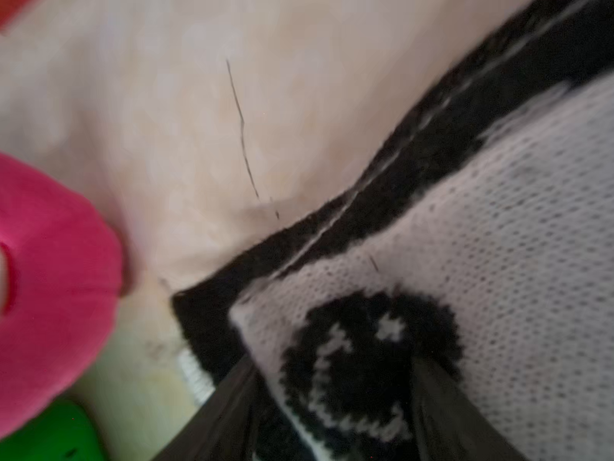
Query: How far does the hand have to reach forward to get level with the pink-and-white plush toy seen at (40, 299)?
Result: 2.7cm along the approach axis.
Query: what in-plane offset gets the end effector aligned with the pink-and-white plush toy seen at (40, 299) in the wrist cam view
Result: About 13.2cm to the left and 0.9cm up.
